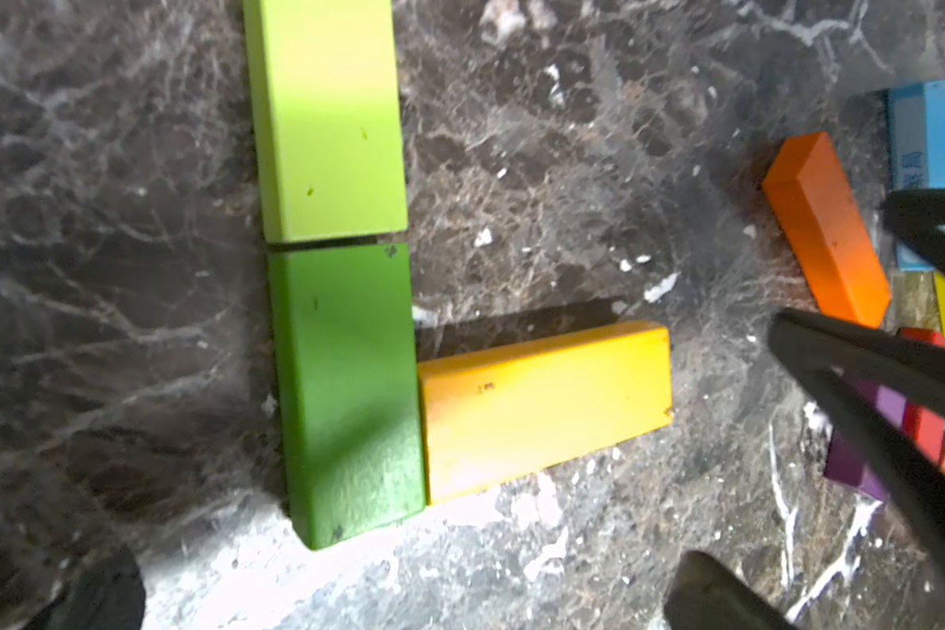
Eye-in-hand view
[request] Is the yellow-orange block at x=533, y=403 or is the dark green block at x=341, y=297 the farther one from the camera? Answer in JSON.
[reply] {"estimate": "yellow-orange block"}
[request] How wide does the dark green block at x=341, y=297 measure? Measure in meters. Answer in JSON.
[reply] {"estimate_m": 0.031}
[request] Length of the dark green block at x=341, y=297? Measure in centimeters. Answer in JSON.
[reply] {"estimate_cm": 5.9}
